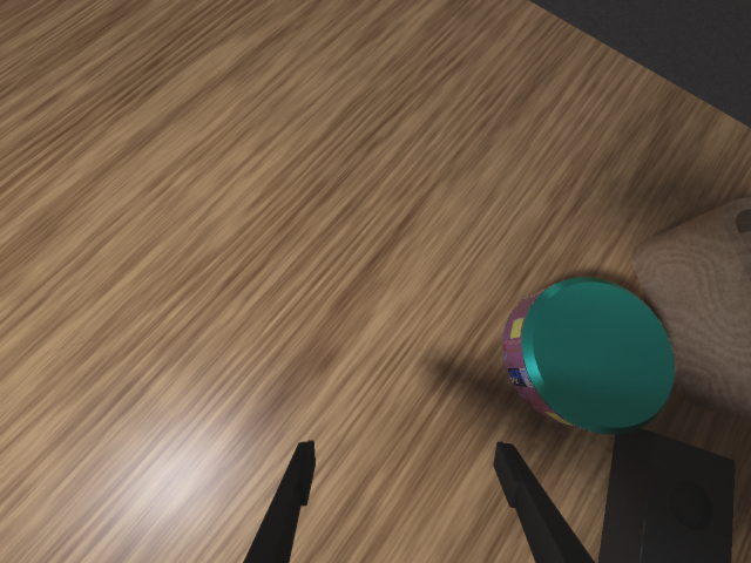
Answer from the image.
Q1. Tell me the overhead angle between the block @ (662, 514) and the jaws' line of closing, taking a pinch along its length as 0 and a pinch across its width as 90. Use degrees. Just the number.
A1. 71

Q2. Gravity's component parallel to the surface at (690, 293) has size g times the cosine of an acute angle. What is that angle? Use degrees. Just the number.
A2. 0

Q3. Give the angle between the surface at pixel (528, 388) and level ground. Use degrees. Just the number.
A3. 89

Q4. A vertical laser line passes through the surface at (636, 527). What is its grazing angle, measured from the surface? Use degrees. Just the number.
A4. 1

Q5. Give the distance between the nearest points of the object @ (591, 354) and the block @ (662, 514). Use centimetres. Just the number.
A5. 0.7

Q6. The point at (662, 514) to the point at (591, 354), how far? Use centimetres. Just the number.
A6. 8.4

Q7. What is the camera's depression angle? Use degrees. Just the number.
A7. 75

